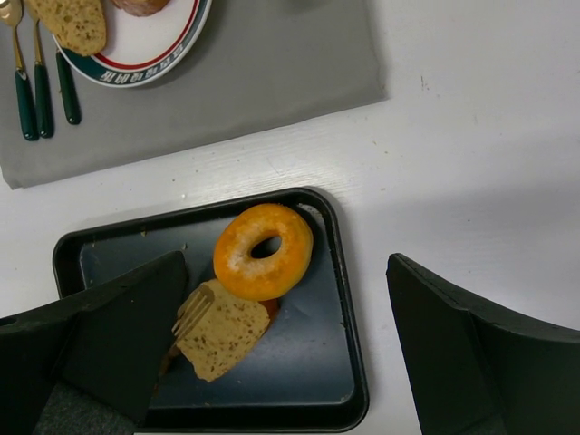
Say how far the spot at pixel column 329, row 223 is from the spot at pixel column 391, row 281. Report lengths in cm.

Approximately 19.4 centimeters.

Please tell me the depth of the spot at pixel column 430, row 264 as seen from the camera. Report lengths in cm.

Approximately 32.5 centimeters.

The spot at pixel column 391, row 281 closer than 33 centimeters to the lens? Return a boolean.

True

